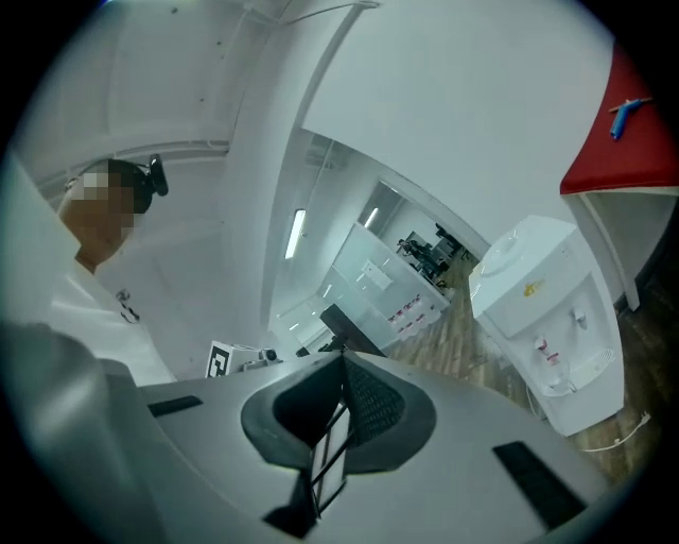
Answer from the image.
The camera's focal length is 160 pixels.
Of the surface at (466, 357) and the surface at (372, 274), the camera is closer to the surface at (466, 357).
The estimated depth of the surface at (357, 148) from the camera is 2.4 feet.
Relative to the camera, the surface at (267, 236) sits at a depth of 4.8 feet.
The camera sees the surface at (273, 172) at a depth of 3.6 feet.
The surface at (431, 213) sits 7.0 feet from the camera.
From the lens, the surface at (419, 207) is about 7.5 feet away.
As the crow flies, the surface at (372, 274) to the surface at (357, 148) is 8.3 feet.
